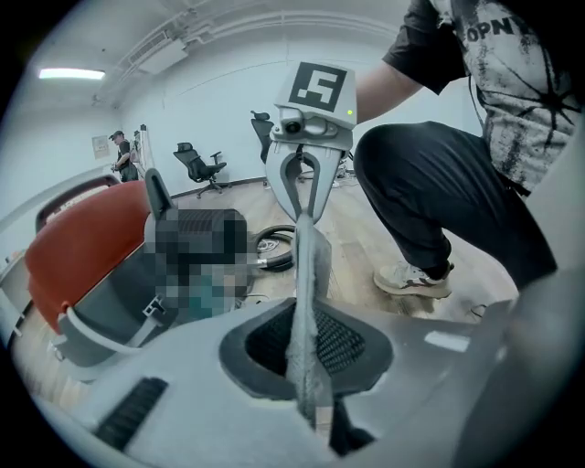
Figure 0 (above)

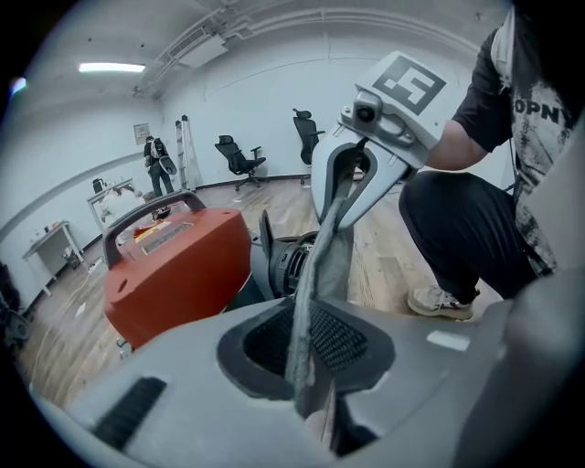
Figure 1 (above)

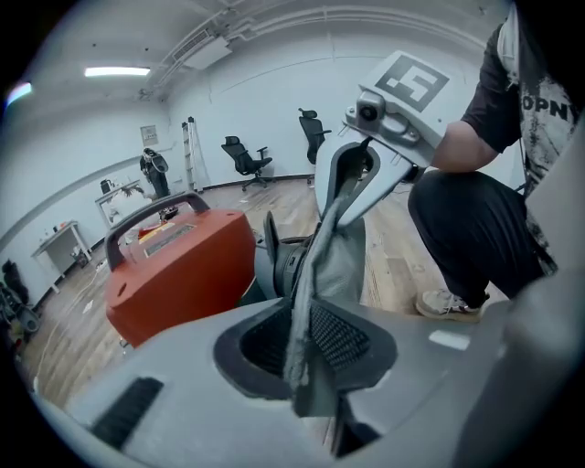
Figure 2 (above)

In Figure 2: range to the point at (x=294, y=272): 13 centimeters
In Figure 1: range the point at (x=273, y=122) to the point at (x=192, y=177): 256 centimeters
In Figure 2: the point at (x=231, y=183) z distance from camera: 318 centimeters
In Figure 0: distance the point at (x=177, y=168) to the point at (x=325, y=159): 375 centimeters
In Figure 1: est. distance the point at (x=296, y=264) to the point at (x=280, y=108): 296 centimeters
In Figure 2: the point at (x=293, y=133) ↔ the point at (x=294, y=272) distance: 281 centimeters
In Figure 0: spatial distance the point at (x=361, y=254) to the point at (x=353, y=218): 38 centimeters
